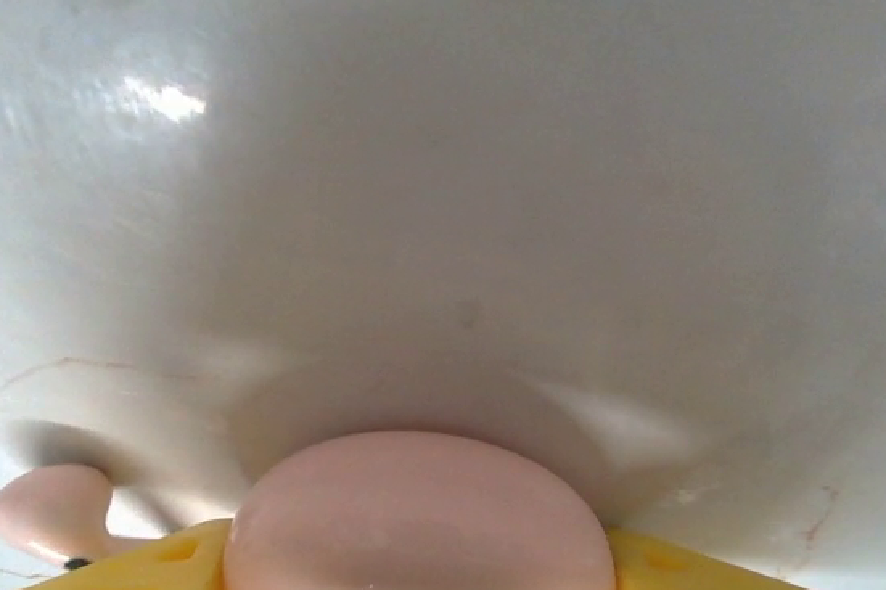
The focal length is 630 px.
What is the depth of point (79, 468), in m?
0.091
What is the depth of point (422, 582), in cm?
6.5
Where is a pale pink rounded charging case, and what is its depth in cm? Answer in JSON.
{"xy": [423, 568], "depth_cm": 6.5}
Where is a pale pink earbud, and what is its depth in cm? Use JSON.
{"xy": [52, 512], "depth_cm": 8.7}
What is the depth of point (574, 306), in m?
0.061
